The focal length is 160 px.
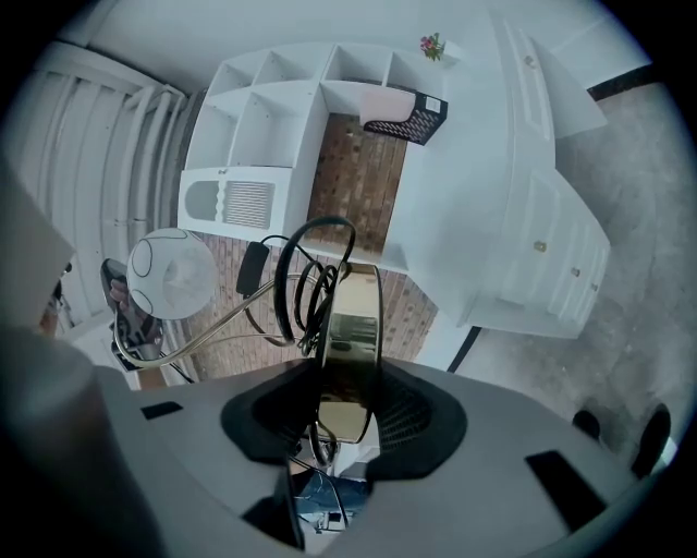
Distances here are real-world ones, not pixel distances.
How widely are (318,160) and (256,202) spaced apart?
0.451 m

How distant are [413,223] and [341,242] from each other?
39.9cm

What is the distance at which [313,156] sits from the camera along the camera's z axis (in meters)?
0.654

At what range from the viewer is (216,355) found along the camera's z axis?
4.171 ft

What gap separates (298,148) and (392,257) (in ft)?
2.078

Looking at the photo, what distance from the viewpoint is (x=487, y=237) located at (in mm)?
248

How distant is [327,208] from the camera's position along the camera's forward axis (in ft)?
2.818

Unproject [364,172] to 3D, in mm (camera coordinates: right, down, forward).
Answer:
(95, -550, 793)

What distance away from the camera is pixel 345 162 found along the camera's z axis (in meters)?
0.785

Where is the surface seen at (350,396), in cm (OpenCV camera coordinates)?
(0.2, 7.7, 9.1)

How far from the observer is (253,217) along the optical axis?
589 millimetres

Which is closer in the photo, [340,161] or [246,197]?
[246,197]

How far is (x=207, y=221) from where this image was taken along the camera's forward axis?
60.0cm

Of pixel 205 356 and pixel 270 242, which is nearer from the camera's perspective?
pixel 270 242

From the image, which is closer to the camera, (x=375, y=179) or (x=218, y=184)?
(x=218, y=184)

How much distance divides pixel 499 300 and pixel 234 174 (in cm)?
89.9

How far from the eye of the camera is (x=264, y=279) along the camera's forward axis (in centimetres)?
100.1
